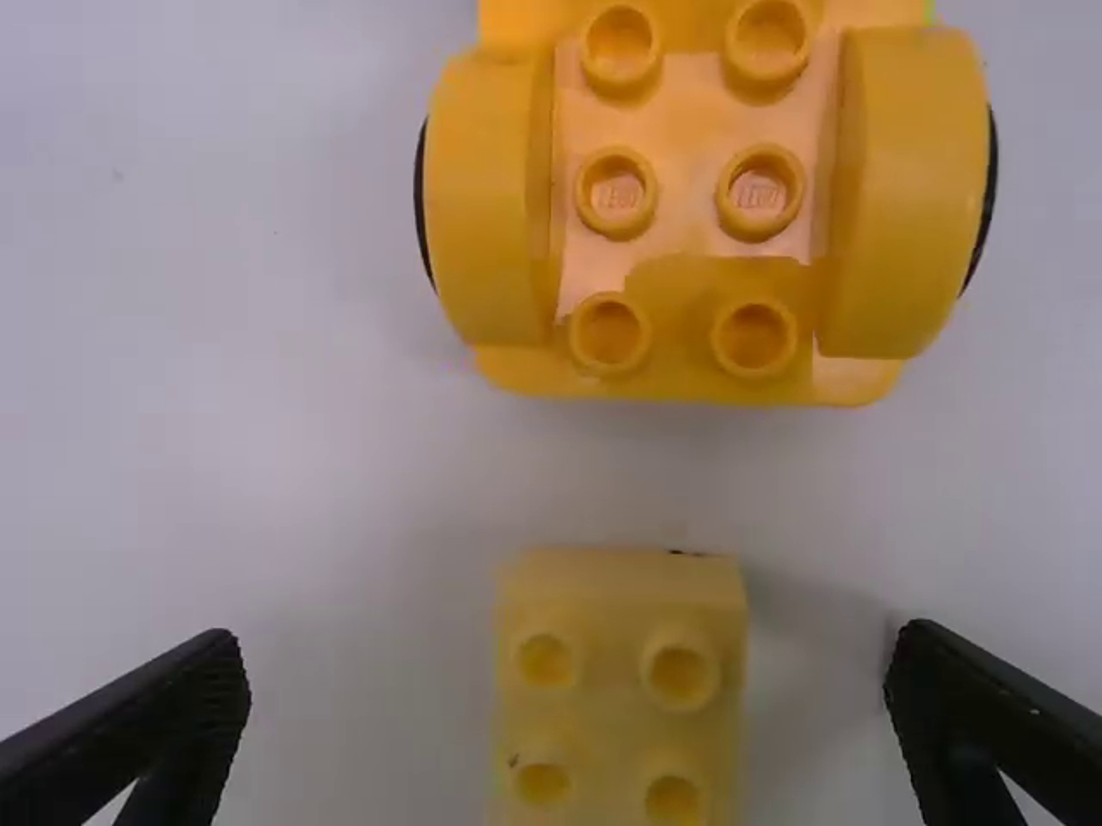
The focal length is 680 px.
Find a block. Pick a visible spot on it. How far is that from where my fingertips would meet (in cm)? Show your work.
Where the fingertips would meet: pixel (569, 663), depth ≈ 9.5 cm
Block: pixel (622, 644), depth ≈ 8.5 cm
Ahead = object depth - fingertip depth = 8.5 - 9.5 = -1.0 cm
Right of the fingertips ≈ 0.7 cm
Down from the fingertips ≈ -0.6 cm
Total distance = sqrt(ahead^2 + right^2 + down^2) = sqrt((-1.0)^2 + 0.7^2 + (-0.6)^2) = 1.4 cm
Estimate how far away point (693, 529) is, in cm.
10.2
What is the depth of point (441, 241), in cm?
7.2
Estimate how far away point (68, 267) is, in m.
0.114
